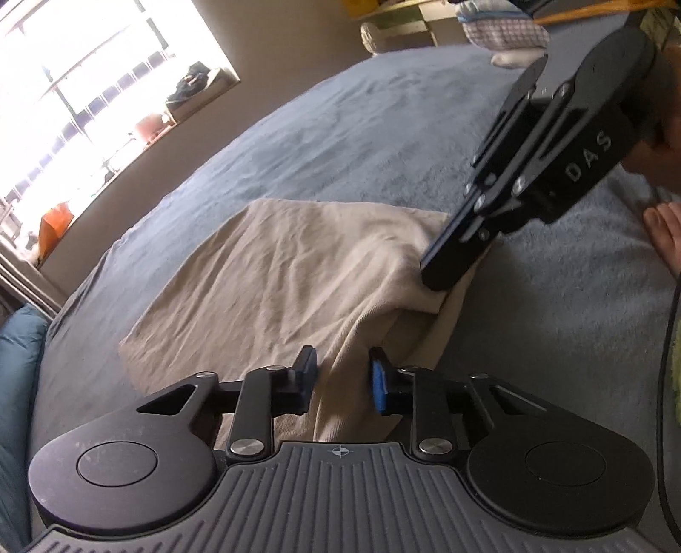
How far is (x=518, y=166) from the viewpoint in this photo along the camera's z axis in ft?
0.34

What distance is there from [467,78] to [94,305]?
33.09 inches

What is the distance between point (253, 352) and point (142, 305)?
0.31 meters

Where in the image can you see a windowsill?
[147, 146]

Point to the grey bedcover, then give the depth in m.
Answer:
[362, 127], 0.459 m

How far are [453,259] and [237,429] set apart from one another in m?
0.11

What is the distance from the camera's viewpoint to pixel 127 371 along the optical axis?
0.22m

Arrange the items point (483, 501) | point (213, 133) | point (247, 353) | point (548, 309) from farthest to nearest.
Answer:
point (213, 133)
point (247, 353)
point (548, 309)
point (483, 501)

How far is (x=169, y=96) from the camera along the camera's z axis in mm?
1285

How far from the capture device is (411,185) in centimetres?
30.4

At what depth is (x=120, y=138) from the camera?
4.852 feet

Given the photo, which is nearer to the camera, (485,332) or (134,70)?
(485,332)

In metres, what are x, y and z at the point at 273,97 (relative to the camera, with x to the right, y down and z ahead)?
(-0.332, -0.900, 1.352)

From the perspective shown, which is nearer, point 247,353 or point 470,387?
point 470,387

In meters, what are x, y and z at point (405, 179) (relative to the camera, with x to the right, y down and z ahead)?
(0.065, -0.107, 0.316)

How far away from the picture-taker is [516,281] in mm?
189

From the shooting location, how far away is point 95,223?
45.22 inches

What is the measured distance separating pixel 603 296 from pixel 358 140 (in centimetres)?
37.8

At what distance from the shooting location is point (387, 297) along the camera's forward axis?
0.486 ft

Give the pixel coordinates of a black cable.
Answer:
(668, 340)

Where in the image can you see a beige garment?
(277, 277)
